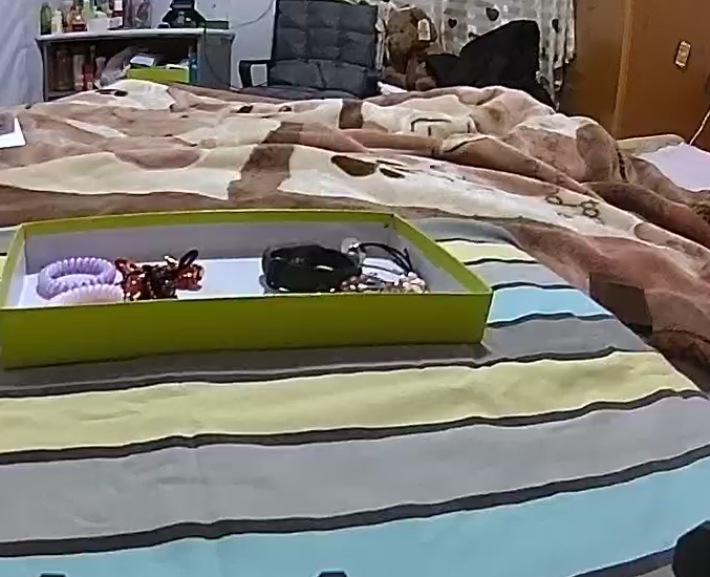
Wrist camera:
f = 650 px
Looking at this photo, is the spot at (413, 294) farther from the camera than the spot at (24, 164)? nope
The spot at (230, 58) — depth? 2.66 metres
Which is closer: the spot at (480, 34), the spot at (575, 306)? the spot at (575, 306)
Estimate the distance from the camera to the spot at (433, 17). 2.65 metres
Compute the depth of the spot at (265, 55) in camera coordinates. 2.77 metres
